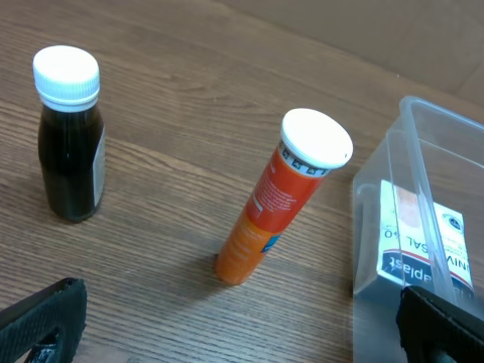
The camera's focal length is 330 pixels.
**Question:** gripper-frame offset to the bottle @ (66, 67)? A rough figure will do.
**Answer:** Left: 8cm, then up: 5cm, then forward: 10cm

